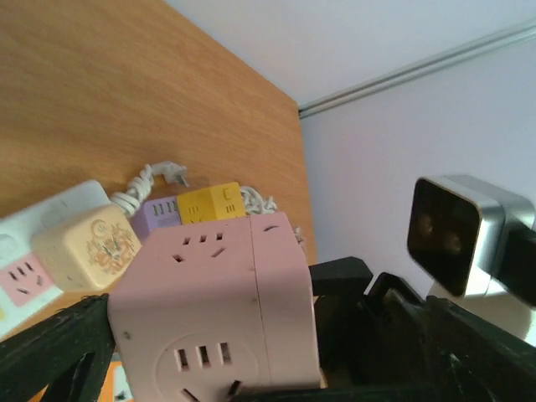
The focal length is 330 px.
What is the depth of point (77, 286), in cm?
26.4
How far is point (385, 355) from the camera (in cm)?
14.9
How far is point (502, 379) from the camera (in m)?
0.062
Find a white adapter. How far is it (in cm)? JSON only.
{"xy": [28, 289], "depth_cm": 26.4}
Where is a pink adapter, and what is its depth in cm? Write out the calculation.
Position in the image: (211, 311)
Edges: (111, 325), (311, 298)
Span in pixels = √((311 - 111)² + (325 - 298)²) = 202 px
True span ≈ 5.7 cm
Depth = focal length · true span / span in pixels = 330 · 5.7 / 202 = 9.3 cm
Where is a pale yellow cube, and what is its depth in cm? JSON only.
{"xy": [86, 251], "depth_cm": 25.2}
